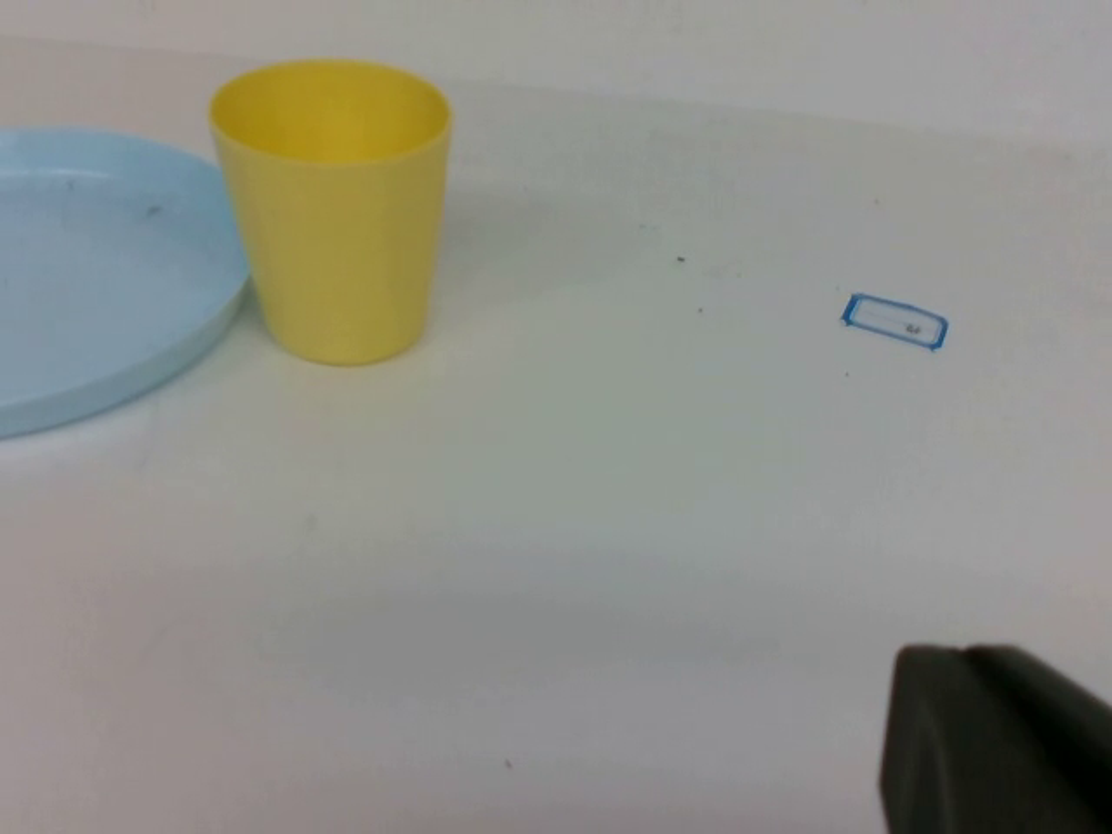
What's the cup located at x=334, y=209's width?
About 68 millimetres.
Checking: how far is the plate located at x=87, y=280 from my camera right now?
About 403 millimetres.
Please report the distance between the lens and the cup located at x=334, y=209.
About 326 millimetres.
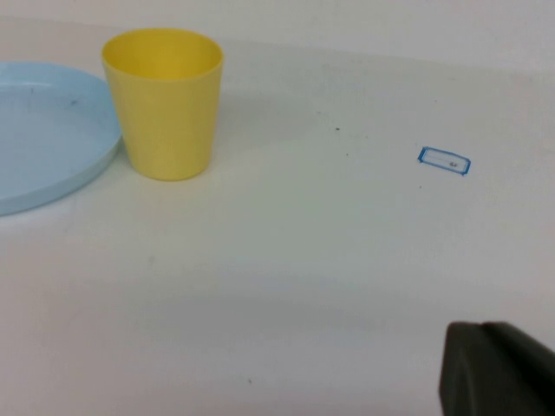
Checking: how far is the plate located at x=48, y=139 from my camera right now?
About 401 millimetres.
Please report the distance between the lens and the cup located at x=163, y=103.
About 325 millimetres.
